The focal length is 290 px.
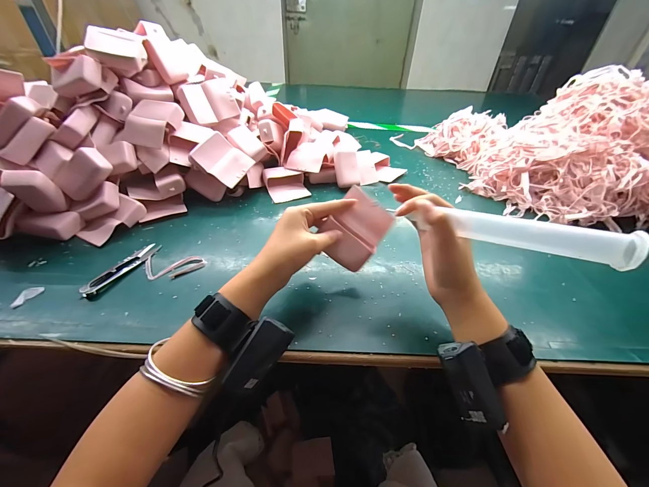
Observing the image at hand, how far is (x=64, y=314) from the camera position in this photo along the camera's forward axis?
0.315m

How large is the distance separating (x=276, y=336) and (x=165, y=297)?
170 mm

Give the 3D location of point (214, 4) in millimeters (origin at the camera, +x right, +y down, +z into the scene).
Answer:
(-537, -1166, 1401)

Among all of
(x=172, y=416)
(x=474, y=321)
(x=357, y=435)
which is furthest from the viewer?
(x=357, y=435)

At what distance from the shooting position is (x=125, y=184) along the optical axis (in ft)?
1.523

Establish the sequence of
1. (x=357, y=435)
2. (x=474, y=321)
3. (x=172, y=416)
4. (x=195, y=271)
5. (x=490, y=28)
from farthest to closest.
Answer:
(x=490, y=28)
(x=357, y=435)
(x=195, y=271)
(x=474, y=321)
(x=172, y=416)

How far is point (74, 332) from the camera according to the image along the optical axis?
0.299 m

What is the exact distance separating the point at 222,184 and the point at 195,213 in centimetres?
6.5

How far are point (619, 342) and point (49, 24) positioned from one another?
3.896 ft

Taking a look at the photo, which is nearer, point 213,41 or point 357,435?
point 357,435

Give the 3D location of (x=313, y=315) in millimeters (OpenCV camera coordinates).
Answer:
(-13, 85, 336)

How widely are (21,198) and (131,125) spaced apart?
0.170 m

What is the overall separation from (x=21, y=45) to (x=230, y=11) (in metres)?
0.963

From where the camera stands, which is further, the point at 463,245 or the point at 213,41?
the point at 213,41

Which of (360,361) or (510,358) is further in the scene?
(360,361)

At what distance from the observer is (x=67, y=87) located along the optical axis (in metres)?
0.425

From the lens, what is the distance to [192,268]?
0.382 m

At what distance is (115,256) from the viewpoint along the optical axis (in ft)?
1.286

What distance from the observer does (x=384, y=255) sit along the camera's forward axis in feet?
1.361

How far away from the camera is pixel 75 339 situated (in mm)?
295

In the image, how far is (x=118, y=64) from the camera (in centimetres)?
42.6

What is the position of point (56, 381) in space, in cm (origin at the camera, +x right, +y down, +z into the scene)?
(-83.1, 42.7, 88.7)

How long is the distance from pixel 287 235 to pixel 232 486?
390 millimetres
